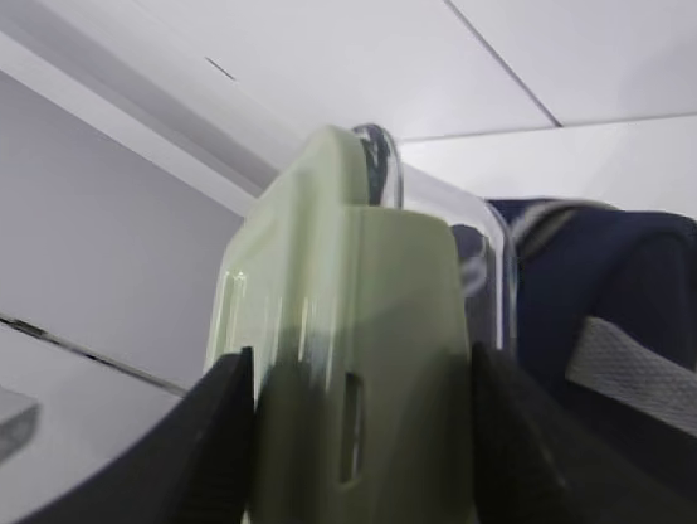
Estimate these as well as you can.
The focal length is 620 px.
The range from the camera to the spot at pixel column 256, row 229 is 16.7cm.
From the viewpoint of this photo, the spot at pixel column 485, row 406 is 10.2cm away.
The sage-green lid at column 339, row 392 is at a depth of 10.3cm.
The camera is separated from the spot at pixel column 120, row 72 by 88.4cm.
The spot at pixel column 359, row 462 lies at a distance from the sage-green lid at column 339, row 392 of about 1.2cm.
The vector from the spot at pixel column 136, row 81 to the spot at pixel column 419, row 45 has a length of 52.7cm.
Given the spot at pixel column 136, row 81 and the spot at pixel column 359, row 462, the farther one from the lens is the spot at pixel column 136, row 81.
